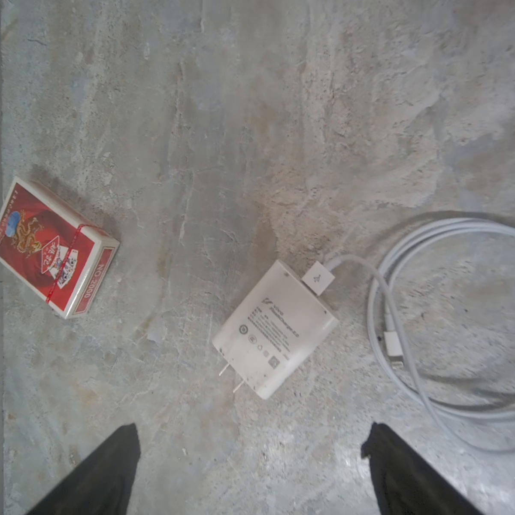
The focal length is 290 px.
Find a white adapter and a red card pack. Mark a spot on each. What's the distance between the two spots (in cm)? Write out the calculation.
White adapter: pixel (276, 329), depth: about 15.4 cm
Red card pack: pixel (53, 247), depth: about 19.8 cm
Difference in the image plane: about 15.6 cm
Depth difference = 19.8 - 15.4 = 4.4 cm
Distance = sqrt(difference in the image plane^2 + depth difference^2) = sqrt(15.6^2 + 4.4^2) = 16.2 cm
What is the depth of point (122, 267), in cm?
20.6
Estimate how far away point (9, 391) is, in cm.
23.8
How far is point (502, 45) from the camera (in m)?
0.145
